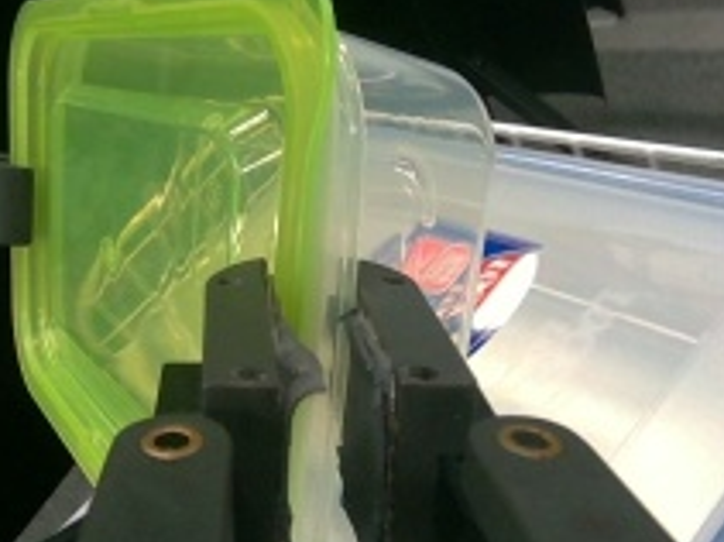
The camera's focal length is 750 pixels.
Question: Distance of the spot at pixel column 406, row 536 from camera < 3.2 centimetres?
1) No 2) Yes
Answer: 1

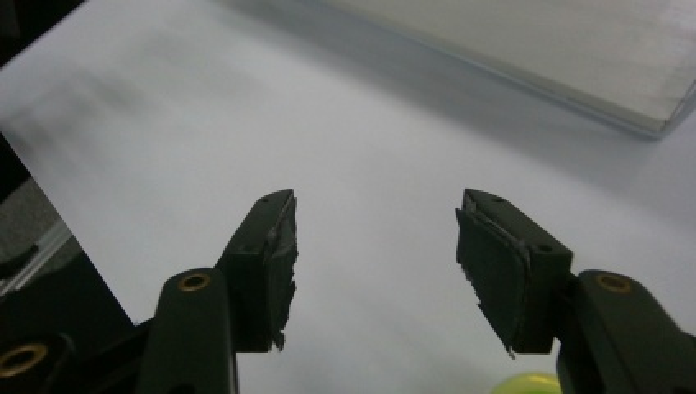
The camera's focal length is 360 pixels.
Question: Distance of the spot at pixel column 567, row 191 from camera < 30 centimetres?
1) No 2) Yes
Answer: 2

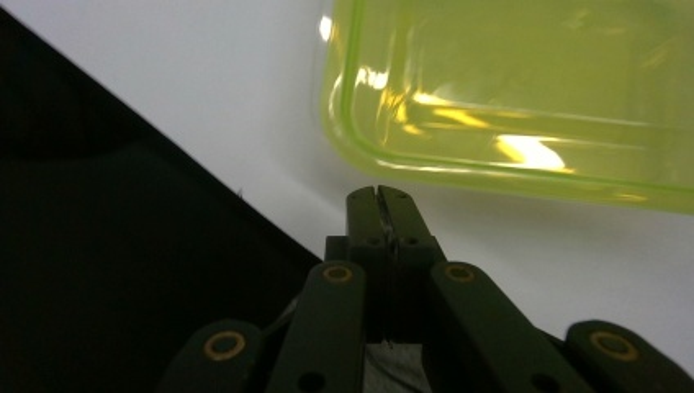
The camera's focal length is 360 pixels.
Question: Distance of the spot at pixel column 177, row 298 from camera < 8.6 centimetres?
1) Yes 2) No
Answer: 2

